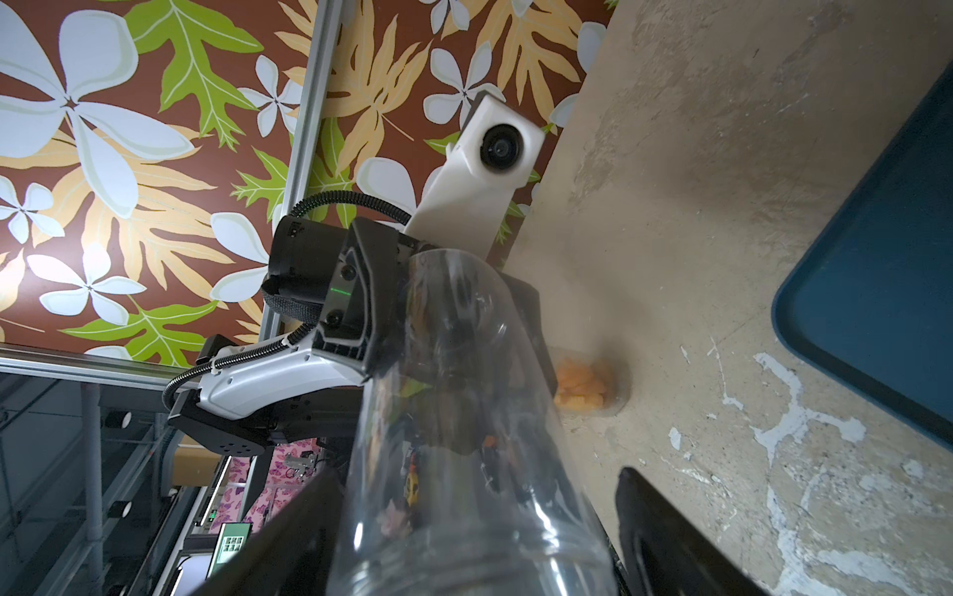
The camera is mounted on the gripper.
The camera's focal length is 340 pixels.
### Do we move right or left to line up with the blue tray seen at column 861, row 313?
Right

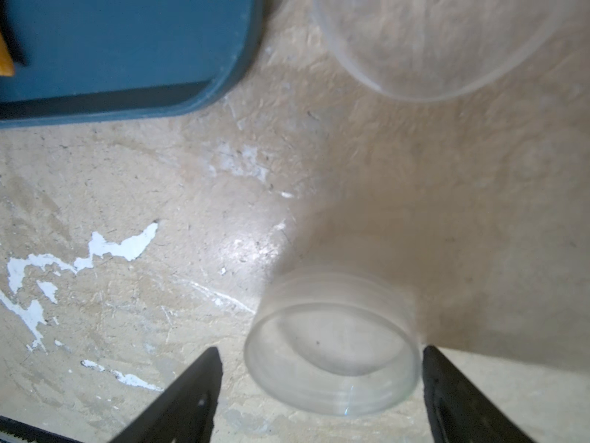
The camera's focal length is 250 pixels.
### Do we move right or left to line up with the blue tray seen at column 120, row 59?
Left

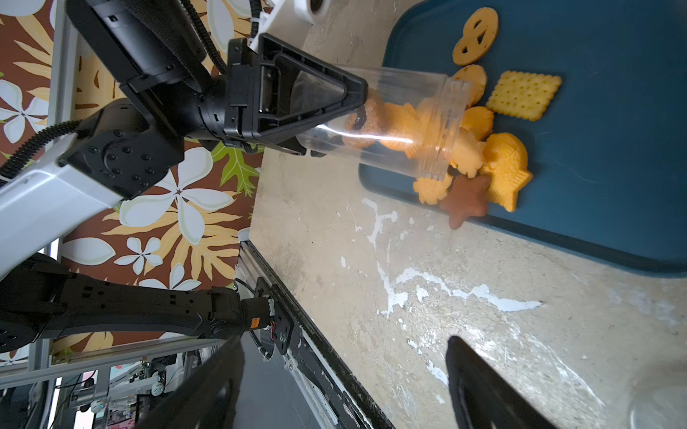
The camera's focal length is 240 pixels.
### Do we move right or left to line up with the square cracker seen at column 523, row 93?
Right

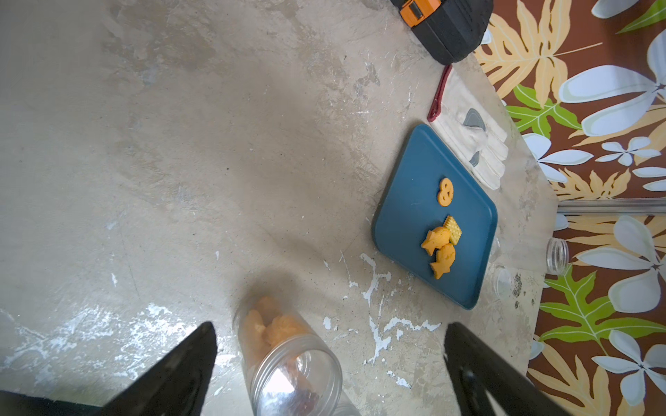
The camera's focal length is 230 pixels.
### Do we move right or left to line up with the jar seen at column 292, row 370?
Left

